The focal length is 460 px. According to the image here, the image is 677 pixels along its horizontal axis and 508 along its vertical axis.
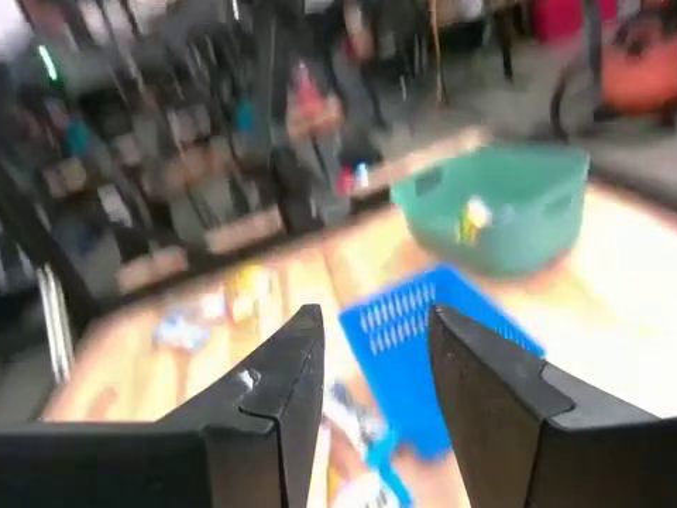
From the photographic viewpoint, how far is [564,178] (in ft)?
1.592

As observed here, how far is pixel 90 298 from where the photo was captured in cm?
69.4

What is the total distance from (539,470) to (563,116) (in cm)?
349.8

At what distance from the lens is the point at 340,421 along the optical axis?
0.358m

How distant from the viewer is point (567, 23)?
4347 mm

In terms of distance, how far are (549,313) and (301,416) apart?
0.378m

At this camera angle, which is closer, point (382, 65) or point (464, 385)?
point (464, 385)

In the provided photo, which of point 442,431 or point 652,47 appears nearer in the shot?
point 442,431

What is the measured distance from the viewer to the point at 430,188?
598 mm

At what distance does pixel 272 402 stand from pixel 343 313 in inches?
13.61

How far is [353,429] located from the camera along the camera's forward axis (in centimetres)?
34.7

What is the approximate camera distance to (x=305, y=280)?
0.604 meters

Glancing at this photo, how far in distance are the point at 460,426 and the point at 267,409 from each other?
43mm

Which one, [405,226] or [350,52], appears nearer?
[405,226]

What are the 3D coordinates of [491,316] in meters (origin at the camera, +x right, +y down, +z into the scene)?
(0.117, 0.048, 0.351)

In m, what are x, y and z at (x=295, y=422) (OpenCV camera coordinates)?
(-0.006, 0.025, 0.070)

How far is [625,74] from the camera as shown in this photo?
2522 mm

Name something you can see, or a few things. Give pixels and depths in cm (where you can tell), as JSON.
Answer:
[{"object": "rounded green tub", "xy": [507, 205]}, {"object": "blue lattice basket", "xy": [398, 370], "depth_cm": 40.2}]
